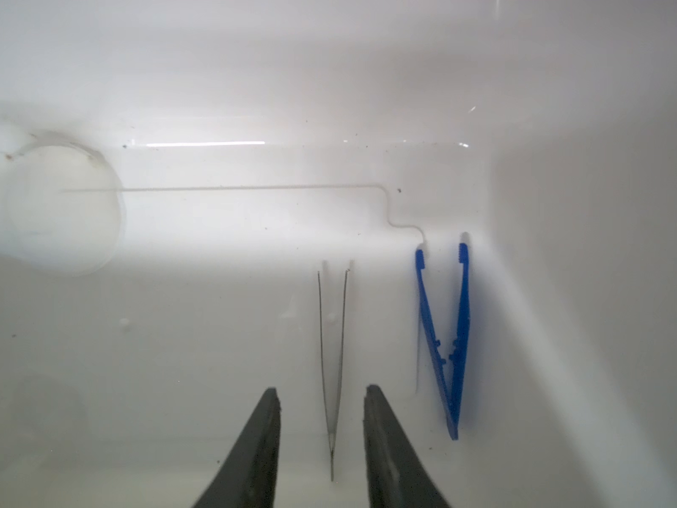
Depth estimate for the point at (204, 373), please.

Approximately 15.9 cm.

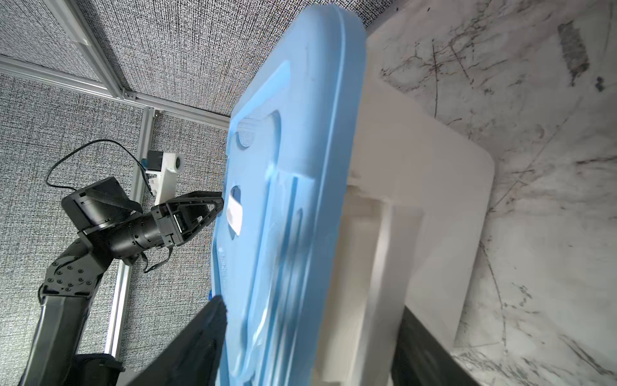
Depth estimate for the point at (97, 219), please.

Approximately 32.5 cm.

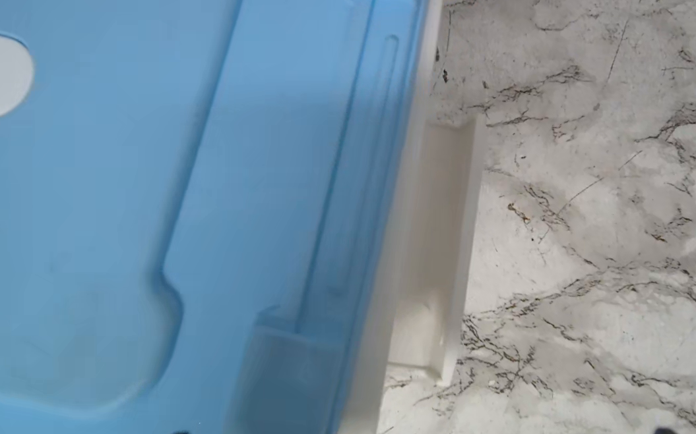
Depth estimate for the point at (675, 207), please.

Approximately 28.7 cm.

